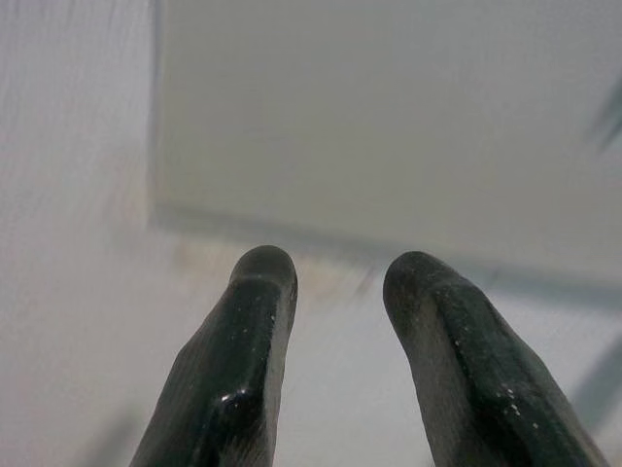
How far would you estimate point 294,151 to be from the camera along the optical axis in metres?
0.134

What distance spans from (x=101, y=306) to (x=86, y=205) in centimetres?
4.7

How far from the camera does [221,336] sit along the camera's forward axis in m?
0.063

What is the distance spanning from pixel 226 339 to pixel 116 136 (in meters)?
0.101

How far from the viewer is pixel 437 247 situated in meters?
0.153

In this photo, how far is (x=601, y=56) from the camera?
0.122 m

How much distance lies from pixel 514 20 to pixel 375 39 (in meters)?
0.041

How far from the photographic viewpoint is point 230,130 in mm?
130

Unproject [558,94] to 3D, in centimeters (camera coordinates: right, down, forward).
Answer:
(7.7, -4.4, 12.6)

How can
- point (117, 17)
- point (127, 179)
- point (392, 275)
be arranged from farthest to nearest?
point (127, 179) > point (117, 17) > point (392, 275)

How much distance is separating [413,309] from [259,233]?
0.079 metres

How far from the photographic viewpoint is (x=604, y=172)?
138mm

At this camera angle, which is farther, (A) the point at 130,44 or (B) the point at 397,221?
(B) the point at 397,221

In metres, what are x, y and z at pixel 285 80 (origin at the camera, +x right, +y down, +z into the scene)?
(-0.010, -0.047, 0.123)

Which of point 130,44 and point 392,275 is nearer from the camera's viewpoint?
point 392,275

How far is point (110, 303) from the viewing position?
0.543 ft

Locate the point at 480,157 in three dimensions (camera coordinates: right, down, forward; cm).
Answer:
(5.6, -2.6, 13.5)

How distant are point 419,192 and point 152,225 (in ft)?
0.324

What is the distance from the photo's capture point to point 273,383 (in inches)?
2.64

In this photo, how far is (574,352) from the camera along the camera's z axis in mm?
181

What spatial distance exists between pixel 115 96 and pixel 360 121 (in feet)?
0.261

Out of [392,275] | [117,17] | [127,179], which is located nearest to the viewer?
[392,275]
